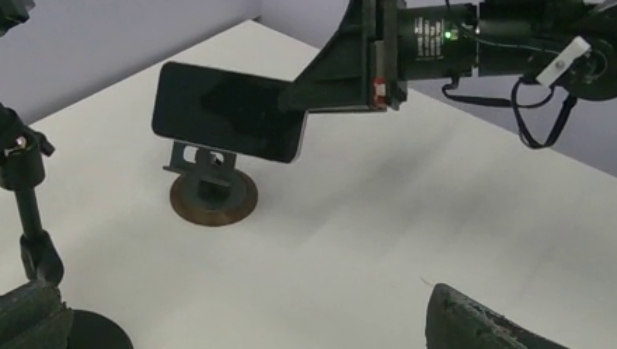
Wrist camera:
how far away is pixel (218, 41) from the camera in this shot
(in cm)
Approximately 91.9 cm.
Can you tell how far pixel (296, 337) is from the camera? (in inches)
Approximately 20.4 in.
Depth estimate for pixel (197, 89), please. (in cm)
Approximately 54.4 cm.
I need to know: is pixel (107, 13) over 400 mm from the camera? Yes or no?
Yes.
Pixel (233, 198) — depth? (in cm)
Approximately 63.3 cm.
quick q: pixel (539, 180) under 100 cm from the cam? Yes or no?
Yes.
